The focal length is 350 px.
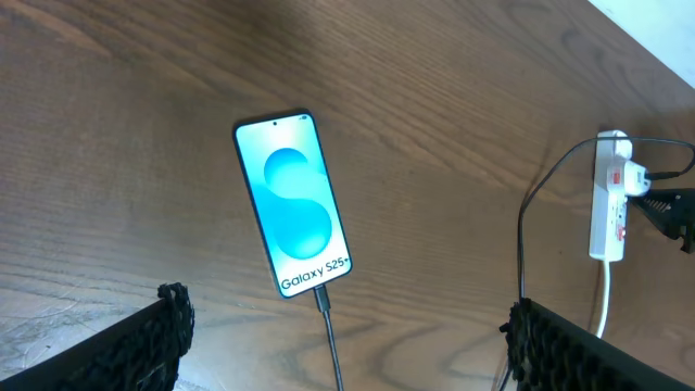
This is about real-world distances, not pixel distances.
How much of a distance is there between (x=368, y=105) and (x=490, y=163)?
18.6cm

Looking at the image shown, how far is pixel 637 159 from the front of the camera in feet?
2.06

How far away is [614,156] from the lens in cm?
53.9

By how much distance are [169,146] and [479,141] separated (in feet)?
1.13

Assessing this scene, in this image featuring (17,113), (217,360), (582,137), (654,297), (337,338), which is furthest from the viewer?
(654,297)

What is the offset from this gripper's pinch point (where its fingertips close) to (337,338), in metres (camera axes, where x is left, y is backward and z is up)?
(0.012, -0.245, -0.103)

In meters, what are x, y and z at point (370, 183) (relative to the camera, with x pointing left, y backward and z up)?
(-0.021, -0.363, 0.014)

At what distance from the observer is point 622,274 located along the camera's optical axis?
1.943 feet

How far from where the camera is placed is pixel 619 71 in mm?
608

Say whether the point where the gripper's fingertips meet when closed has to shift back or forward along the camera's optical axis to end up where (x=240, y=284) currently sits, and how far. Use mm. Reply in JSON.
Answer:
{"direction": "forward", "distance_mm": 204}

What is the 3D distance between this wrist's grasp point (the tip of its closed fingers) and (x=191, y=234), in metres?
0.23

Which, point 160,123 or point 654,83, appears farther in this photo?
point 654,83

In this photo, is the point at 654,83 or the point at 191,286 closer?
the point at 191,286

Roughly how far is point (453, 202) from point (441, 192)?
21 millimetres

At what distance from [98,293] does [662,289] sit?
878 millimetres

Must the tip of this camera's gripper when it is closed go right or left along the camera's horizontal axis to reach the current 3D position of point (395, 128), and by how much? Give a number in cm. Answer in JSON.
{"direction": "right", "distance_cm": 5.0}

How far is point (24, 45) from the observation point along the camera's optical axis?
0.24 metres

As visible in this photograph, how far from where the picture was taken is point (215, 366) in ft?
0.94

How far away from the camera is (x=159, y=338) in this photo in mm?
86

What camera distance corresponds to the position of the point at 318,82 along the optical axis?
1.114 feet

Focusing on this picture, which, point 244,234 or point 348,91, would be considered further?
point 348,91

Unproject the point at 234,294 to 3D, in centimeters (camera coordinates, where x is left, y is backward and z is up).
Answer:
(9.8, -29.7, -8.3)

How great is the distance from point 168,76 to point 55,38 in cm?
7.3

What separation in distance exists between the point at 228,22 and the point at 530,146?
40.7 centimetres

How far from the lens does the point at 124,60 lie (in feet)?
0.87

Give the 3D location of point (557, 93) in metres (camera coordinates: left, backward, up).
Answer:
(-0.309, -0.521, 0.152)

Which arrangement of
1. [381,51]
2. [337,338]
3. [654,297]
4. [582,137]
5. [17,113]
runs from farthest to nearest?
[654,297]
[582,137]
[381,51]
[337,338]
[17,113]
